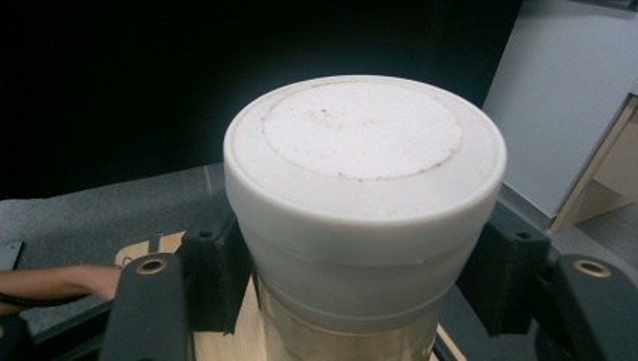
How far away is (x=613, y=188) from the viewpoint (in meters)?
1.251

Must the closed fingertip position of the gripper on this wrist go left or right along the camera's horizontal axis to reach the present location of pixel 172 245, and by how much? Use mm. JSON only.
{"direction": "left", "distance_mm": 295}

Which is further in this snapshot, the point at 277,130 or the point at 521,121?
the point at 521,121

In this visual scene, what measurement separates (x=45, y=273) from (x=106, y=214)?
1.264 metres

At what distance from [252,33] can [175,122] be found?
1.678 ft

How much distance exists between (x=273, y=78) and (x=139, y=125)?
600mm

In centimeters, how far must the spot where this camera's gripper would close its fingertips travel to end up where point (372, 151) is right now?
4.9

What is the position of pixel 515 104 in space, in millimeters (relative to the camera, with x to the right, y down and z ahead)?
(882, -339, 1457)

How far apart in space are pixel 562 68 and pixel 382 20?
2.348 ft

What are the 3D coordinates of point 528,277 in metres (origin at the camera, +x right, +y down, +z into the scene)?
(0.047, 0.022, 0.073)

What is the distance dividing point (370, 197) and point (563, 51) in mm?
1574

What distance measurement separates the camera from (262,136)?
6.8 cm

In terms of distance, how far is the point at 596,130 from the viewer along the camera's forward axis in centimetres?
121.0

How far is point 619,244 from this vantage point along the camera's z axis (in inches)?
58.15

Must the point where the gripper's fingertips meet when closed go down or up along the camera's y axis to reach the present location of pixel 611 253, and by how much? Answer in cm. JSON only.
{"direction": "down", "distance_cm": 31.8}

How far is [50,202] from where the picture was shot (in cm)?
164.4

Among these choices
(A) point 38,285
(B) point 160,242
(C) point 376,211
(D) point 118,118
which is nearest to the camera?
(C) point 376,211

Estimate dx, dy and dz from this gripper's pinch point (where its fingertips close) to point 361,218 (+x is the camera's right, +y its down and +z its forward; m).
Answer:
(-0.002, 0.000, -0.060)

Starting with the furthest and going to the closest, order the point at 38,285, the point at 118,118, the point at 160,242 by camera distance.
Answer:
the point at 118,118 → the point at 160,242 → the point at 38,285

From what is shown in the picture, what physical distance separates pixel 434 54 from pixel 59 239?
73.14 inches

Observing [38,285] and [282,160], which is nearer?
[282,160]

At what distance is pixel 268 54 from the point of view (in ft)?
4.409

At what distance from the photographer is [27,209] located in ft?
5.236

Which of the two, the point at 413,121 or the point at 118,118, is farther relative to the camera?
the point at 118,118

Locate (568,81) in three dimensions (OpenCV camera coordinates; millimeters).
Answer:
(959, -378, 1247)

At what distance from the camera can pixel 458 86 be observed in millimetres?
1483

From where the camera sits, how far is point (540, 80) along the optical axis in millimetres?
1334
